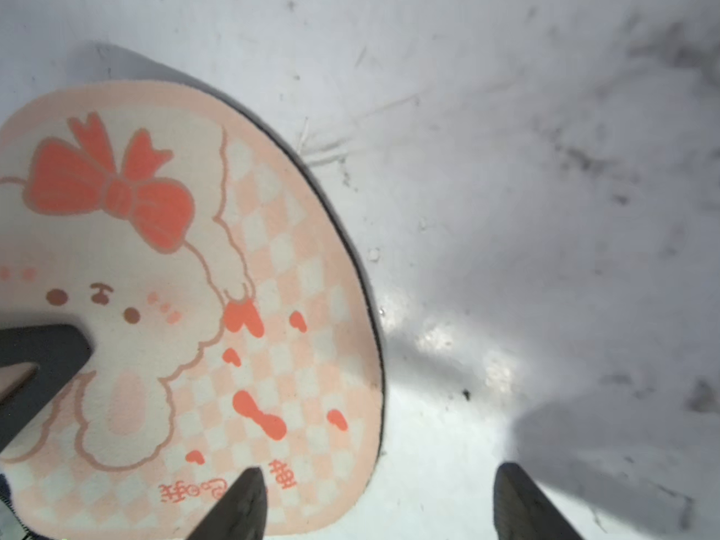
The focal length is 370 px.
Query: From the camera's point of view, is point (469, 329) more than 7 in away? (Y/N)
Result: N
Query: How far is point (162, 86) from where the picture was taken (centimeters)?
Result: 11.7 cm
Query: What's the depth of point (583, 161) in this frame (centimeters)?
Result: 7.4 cm
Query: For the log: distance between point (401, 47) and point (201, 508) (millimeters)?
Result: 171 mm
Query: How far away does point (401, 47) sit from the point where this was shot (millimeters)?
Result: 87 mm
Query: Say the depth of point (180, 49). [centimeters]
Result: 12.4 cm
